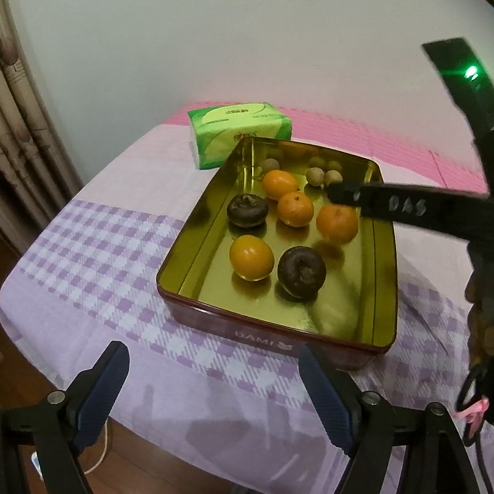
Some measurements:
Input: Would a camera move just long enough to touch the green tissue pack be too short to touch the dark fruit near (300, 270)?
A: yes
B: no
Output: B
Input: If a background remover erased everything farther away than the nearer of the dark fruit near (300, 270) and the green tissue pack, would the dark fruit near (300, 270) be erased?
A: no
B: yes
Output: A
Input: A person faces the camera. To push the dark fruit near (300, 270) toward the green tissue pack, which way should they slide it, their left or right?
A: right
B: left
Output: A
Input: If the dark fruit near (300, 270) had been mistakenly moved to exactly where the green tissue pack is, which way would it need to go back in the image, right or left?
A: right
B: left
Output: A
